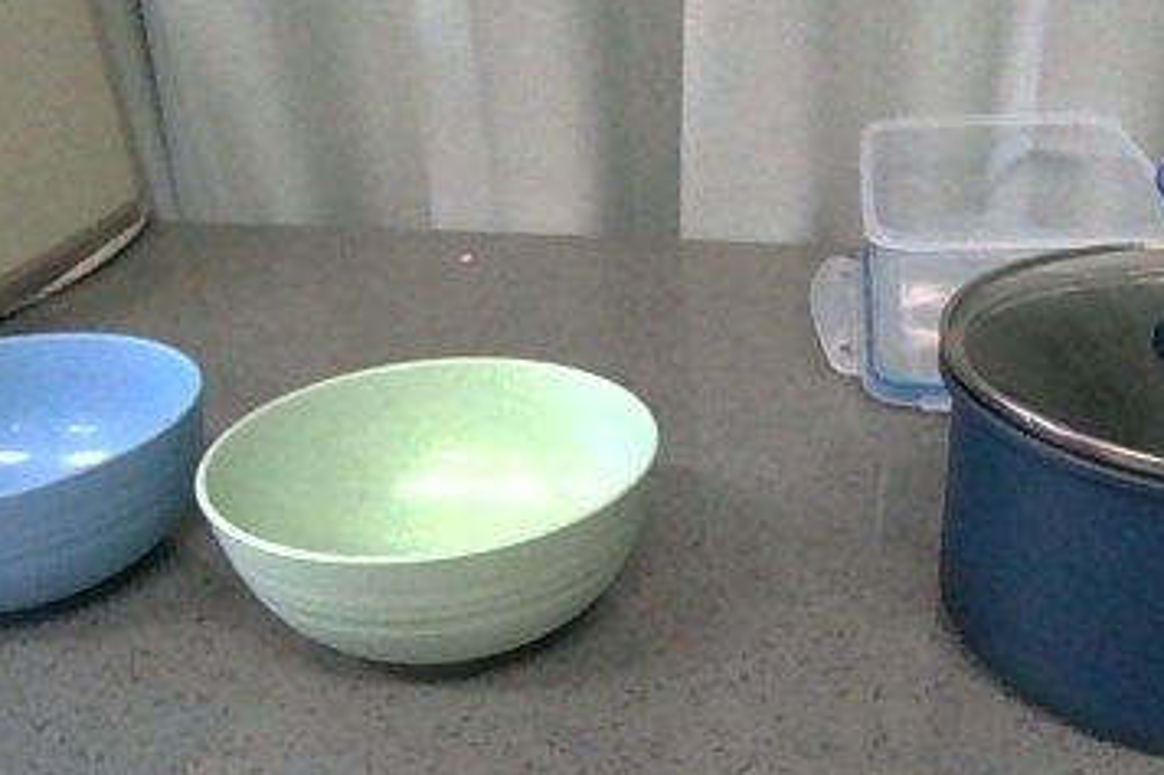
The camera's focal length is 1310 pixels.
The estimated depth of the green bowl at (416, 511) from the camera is 44.0 centimeters.
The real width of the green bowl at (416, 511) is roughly 12.2 centimeters.
